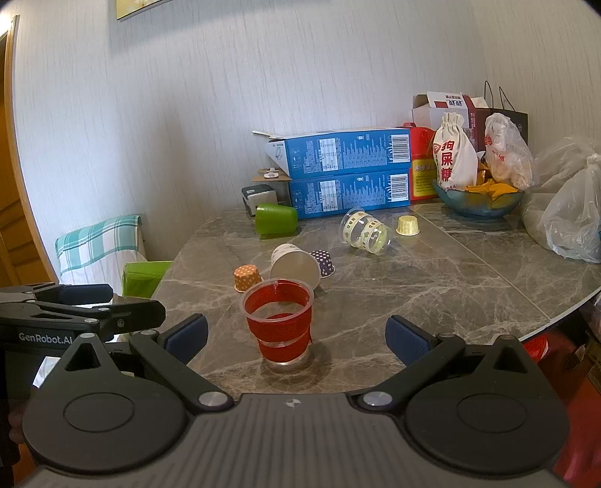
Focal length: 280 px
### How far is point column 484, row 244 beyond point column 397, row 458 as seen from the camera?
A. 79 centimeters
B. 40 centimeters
B

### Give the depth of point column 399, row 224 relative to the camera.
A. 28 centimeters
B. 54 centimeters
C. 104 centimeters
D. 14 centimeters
B

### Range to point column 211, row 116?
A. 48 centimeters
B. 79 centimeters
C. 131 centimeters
B

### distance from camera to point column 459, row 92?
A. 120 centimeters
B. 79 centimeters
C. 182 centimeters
B

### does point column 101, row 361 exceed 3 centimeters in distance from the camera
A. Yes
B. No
A

